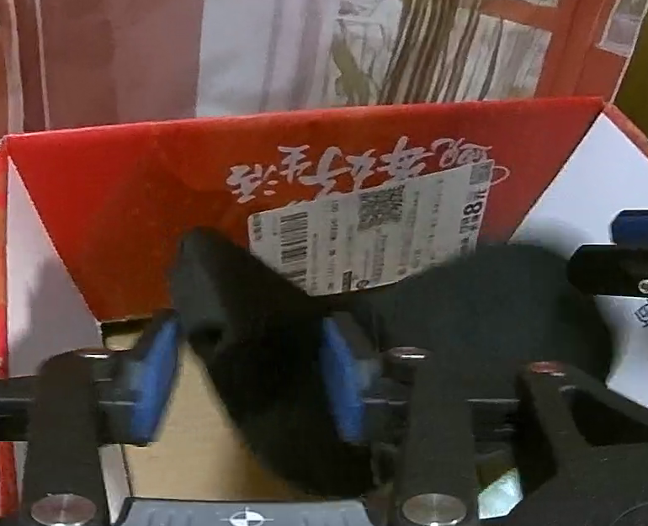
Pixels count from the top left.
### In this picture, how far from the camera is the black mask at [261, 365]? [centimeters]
15.4 centimetres

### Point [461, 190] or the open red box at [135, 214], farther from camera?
point [461, 190]

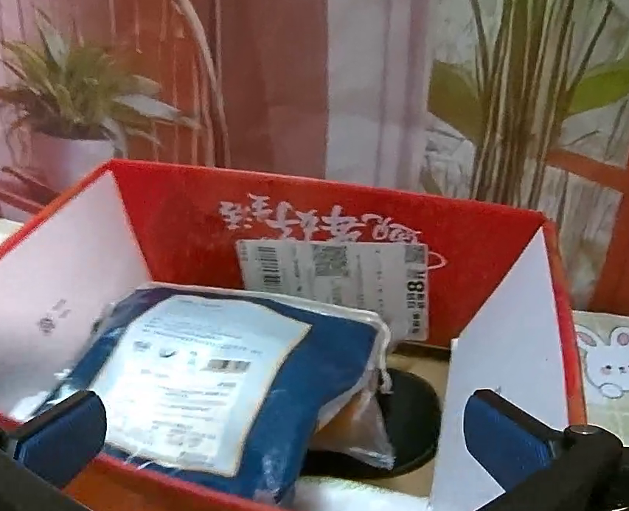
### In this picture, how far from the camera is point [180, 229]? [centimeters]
38.9 centimetres

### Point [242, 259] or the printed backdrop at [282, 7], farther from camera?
the printed backdrop at [282, 7]

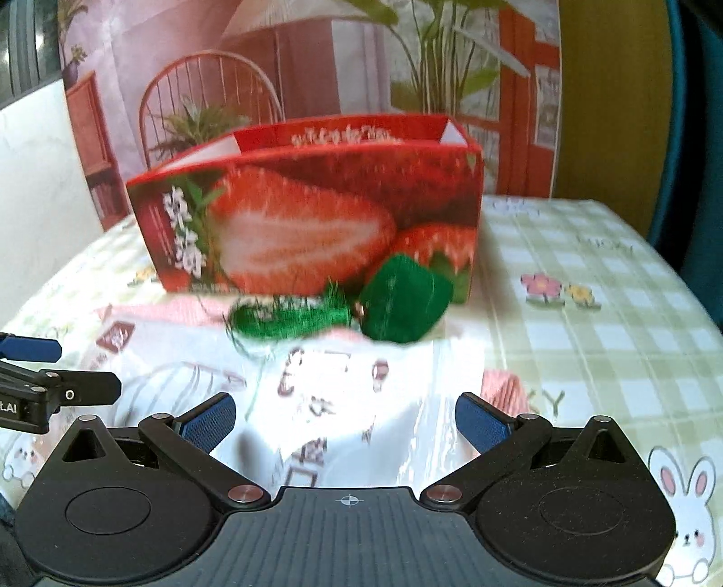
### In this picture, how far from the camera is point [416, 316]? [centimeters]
21.0 centimetres

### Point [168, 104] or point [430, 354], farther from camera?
point [168, 104]

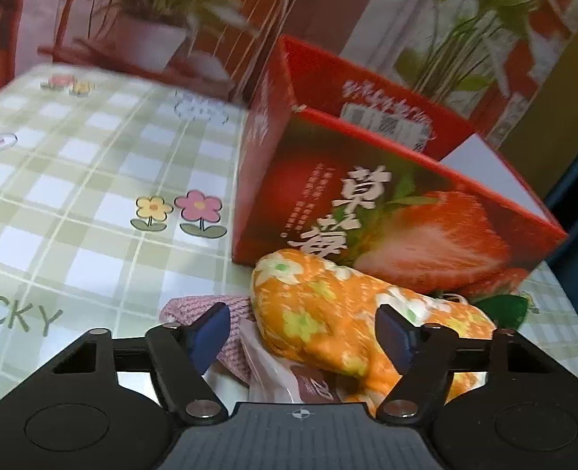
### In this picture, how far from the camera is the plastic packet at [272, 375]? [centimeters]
15.8 centimetres

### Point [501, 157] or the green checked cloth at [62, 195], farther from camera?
point [501, 157]

